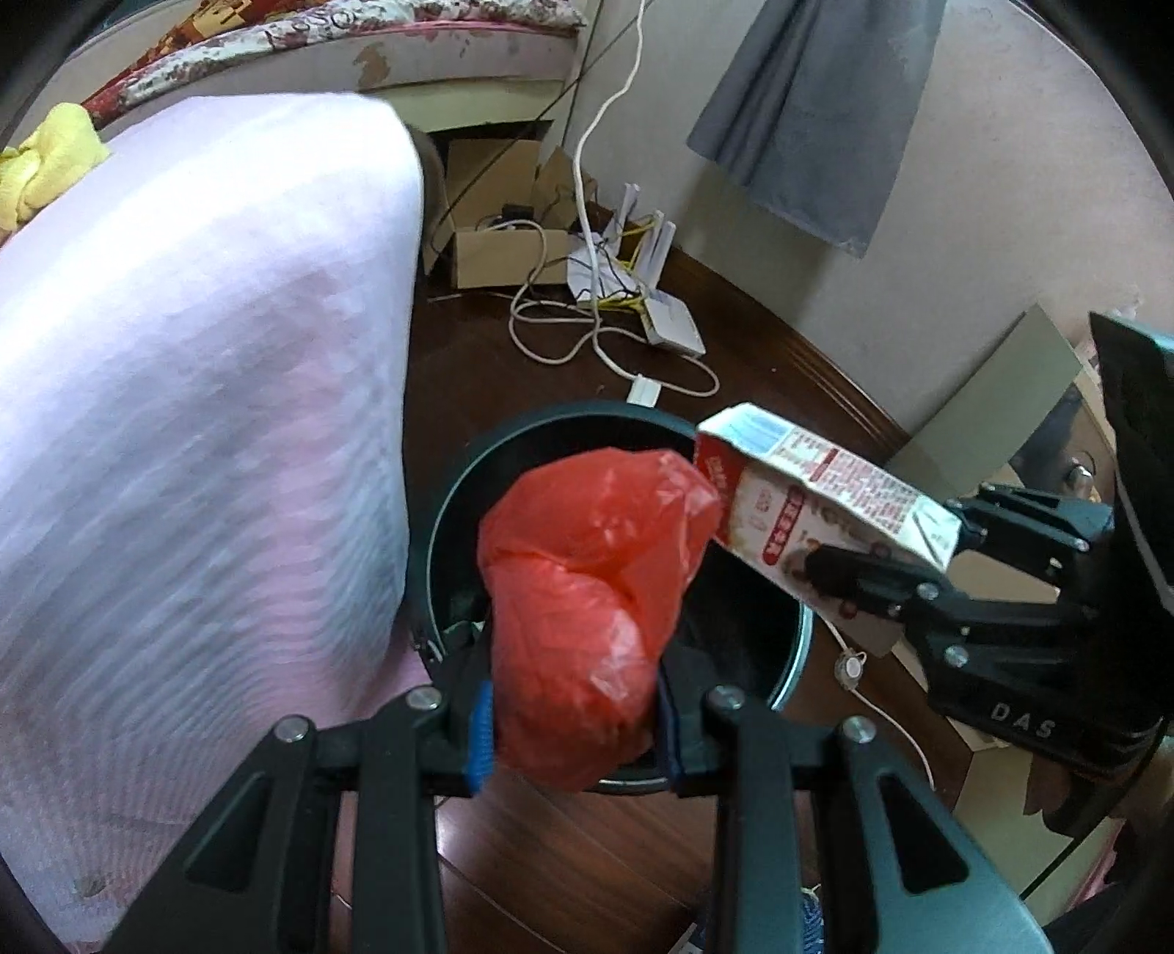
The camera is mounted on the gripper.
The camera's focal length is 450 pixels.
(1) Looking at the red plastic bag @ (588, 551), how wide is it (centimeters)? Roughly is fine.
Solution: Best guess: 4 centimeters.
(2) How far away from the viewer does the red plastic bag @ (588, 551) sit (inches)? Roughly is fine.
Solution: 4 inches or so.
